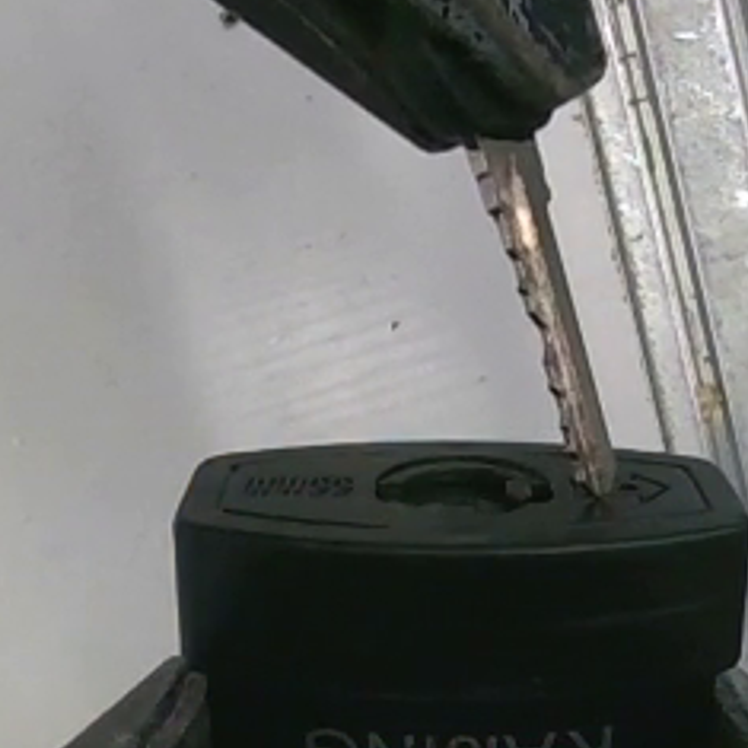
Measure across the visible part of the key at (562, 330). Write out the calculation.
Actual size ≈ 3.5 cm
Edges: (501, 146), (613, 481)
Apparent size = √((613 - 501)² + (481 - 146)²) = 353 px
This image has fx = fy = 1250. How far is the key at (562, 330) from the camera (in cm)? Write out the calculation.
Distance from the camera = focal length × actual size / apparent size = 1250 × 3.5 / 353 = 12.4 cm
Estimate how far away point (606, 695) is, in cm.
12.4
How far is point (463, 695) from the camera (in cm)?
12.2
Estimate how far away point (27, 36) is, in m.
0.324
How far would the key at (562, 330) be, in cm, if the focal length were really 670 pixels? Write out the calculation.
Distance from the camera = focal length × actual size / apparent size = 670 × 3.5 / 353 = 6.6 cm
